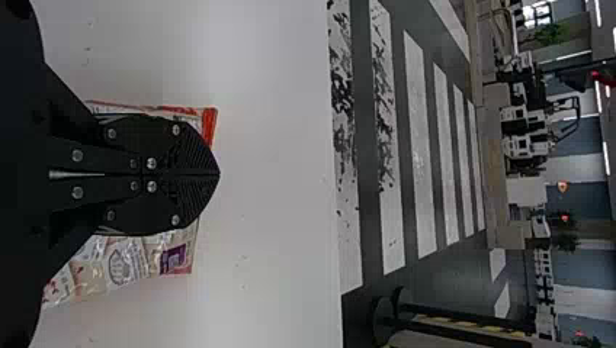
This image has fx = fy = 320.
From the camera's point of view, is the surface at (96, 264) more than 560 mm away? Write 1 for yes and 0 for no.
0
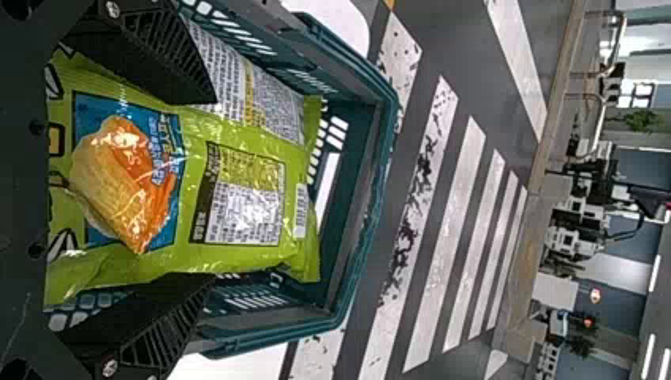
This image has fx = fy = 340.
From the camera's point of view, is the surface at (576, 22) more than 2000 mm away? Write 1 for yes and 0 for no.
1
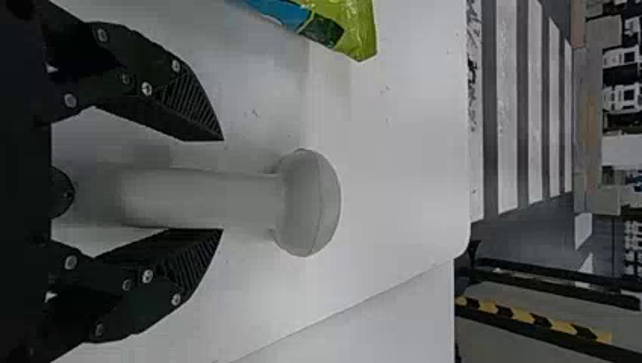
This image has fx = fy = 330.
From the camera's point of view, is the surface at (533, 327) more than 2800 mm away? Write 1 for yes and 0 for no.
0
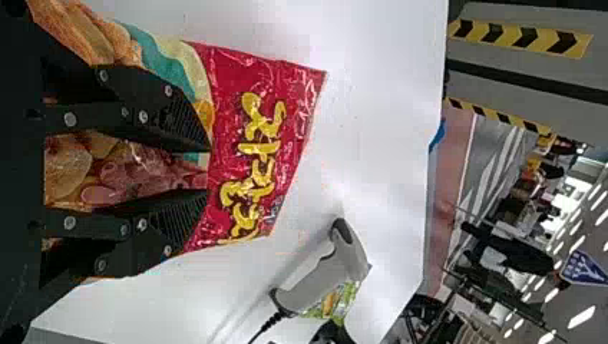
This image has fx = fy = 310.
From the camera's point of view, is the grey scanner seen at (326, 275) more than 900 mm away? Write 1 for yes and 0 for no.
0
